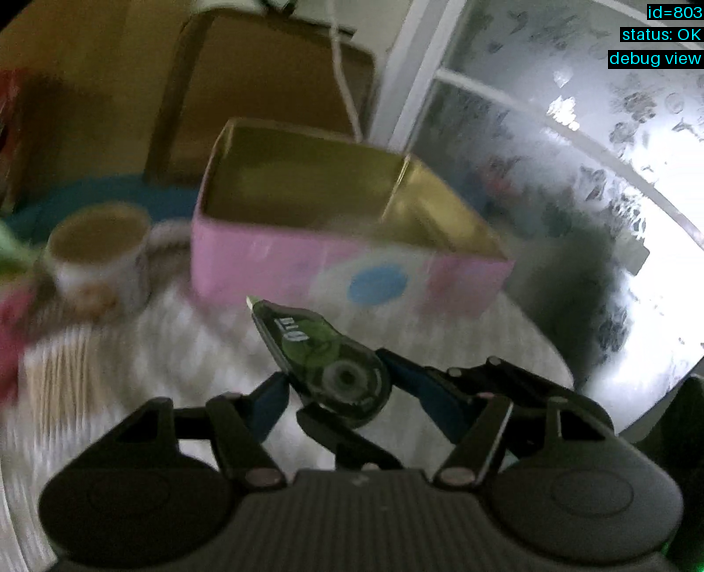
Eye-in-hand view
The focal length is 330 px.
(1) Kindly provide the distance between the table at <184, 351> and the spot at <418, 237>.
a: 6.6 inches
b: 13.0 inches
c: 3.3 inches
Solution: b
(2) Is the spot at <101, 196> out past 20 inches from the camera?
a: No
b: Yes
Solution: a
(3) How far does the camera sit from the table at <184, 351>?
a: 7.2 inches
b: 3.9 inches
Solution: a
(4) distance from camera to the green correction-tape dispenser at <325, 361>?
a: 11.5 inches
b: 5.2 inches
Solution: b
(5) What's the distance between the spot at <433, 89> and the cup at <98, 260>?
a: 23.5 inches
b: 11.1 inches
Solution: a
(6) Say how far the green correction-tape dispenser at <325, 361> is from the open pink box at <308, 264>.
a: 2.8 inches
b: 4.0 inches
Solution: b
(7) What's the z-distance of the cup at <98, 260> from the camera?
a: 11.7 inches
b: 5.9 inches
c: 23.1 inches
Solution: b
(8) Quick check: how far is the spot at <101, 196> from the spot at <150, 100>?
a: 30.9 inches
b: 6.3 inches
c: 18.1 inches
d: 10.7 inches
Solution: b
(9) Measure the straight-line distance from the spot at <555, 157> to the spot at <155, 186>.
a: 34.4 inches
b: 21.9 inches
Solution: b
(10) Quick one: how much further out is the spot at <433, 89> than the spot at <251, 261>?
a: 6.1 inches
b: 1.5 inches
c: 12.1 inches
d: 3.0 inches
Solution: c
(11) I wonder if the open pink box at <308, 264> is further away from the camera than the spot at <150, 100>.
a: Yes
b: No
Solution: b
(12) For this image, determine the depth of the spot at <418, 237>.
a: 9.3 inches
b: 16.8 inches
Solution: b
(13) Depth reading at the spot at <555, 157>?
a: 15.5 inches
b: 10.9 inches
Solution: a
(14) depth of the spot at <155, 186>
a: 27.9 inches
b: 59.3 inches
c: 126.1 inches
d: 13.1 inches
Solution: d
